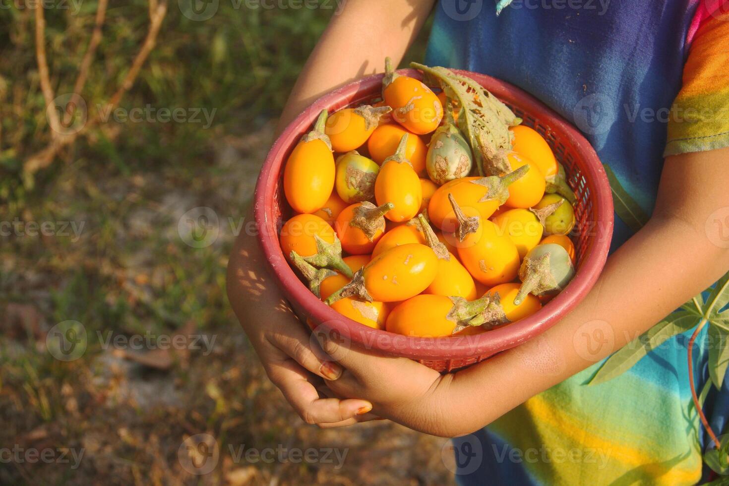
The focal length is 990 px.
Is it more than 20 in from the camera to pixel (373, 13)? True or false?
true
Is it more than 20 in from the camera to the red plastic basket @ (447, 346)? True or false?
true
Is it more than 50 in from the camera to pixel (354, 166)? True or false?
false
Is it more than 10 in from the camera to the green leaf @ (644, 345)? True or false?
true
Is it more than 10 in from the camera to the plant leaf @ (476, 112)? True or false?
true
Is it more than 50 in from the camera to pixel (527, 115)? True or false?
false
